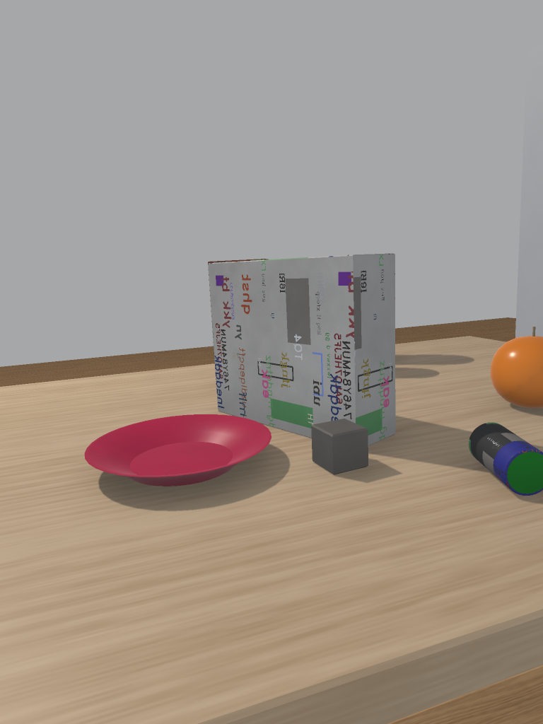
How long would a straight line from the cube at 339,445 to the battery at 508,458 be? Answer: 11.7 centimetres.
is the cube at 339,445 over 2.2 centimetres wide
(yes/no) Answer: Yes.
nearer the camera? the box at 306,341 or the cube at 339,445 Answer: The cube.
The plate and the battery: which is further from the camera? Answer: The plate.
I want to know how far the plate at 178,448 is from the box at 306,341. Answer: 15.0 centimetres.
